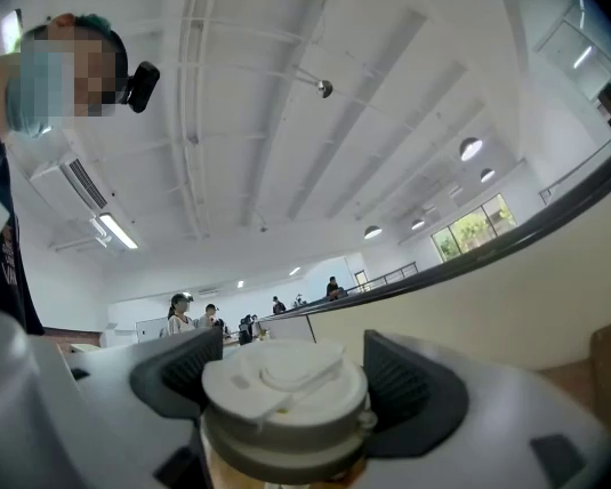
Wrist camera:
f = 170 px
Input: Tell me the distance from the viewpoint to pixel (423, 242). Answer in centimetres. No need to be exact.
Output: 639 cm
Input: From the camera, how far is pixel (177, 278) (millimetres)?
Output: 3581 mm
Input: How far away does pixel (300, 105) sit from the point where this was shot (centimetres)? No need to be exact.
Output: 229 cm
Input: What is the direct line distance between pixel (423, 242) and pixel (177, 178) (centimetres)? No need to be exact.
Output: 806 cm
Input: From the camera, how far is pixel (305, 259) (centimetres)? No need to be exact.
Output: 491 cm
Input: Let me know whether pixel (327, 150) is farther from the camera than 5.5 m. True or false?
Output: false
